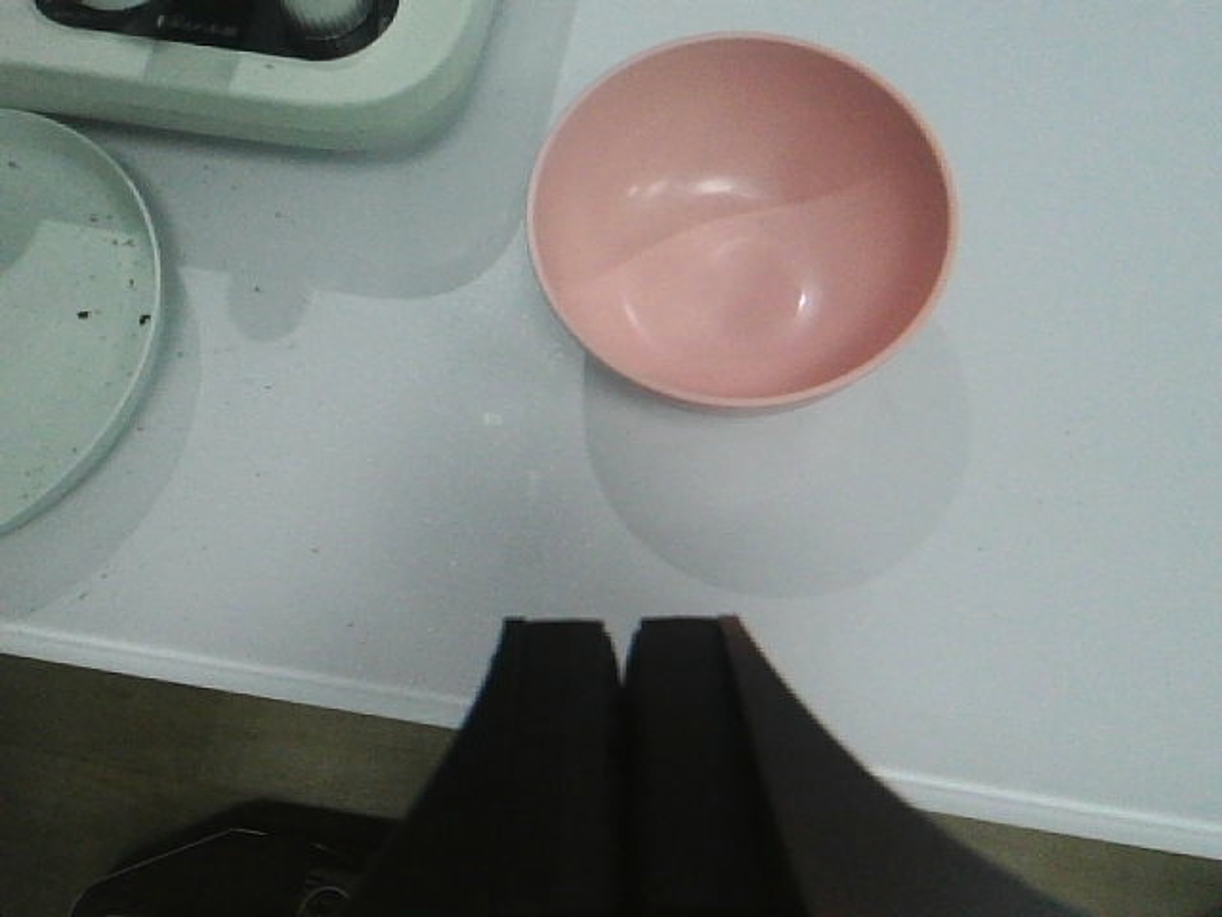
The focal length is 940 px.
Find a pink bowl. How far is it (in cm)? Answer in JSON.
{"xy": [739, 218], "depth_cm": 35.0}
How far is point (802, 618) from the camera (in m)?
0.32
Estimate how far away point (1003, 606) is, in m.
0.31
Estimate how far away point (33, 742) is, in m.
1.09
